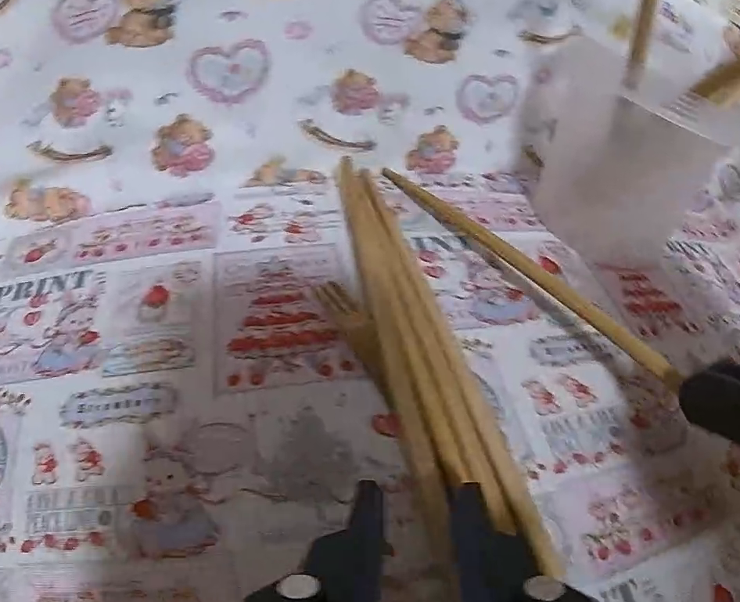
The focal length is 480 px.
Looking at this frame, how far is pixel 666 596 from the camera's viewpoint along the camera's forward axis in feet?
0.364

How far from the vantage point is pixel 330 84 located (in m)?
0.213

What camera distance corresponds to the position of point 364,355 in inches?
6.65

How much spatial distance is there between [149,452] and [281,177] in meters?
0.156

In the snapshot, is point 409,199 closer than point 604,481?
No

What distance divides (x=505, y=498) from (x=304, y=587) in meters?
0.079

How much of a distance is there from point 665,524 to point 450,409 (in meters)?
0.088

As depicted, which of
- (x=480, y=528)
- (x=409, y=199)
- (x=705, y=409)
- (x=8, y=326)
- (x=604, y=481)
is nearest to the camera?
(x=480, y=528)

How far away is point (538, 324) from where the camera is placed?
191 mm

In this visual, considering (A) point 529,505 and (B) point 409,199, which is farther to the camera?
(B) point 409,199

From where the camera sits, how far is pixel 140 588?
0.344 feet

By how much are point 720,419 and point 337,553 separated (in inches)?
4.64

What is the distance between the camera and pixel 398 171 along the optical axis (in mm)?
261

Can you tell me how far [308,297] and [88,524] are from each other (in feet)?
0.379

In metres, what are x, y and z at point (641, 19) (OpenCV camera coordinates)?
(0.101, -0.116, 0.144)

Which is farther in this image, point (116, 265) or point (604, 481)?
point (116, 265)

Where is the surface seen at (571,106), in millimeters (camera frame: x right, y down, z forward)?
(94, -98, 206)

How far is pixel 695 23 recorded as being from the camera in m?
0.209

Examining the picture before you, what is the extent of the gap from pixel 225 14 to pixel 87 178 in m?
0.102

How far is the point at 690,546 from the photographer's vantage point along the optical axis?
0.123 m

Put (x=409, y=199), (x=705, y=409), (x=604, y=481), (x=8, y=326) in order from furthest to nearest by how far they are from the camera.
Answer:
(x=409, y=199), (x=8, y=326), (x=604, y=481), (x=705, y=409)

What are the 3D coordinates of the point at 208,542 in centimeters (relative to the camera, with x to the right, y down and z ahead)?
(-4.7, 6.6, 11.8)

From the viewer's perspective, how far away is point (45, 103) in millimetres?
167
